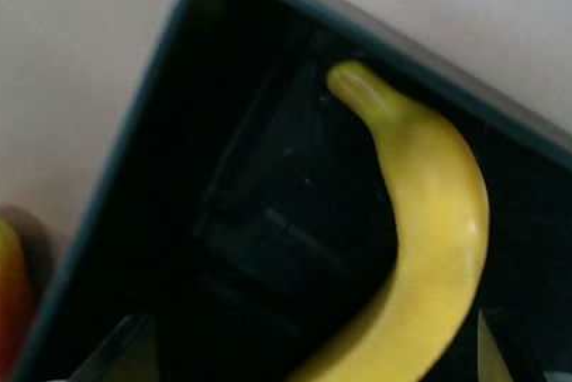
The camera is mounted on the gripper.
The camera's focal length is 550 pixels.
**Question:** Is the banana located at (429, 240) higher or lower than the gripper's aim point in the wrist camera, and by what distance?
**Answer:** 1.1 cm up

**Question:** Looking down the gripper's axis, how far ahead of the tips is the box located at (252, 196)?
**Answer:** approximately 9.3 cm

**Question:** How far do you have to raise or lower the gripper, in its own frame, to point straight at the box located at (252, 196)?
**Answer:** 1.7 cm up

**Question:** How far forward must the end effector still travel before its fingertips draw level with the banana located at (429, 240)?
**Answer:** approximately 4.6 cm

**Question:** Say whether the arm needs to shift left or right to align with the box located at (252, 196).
**Answer:** left

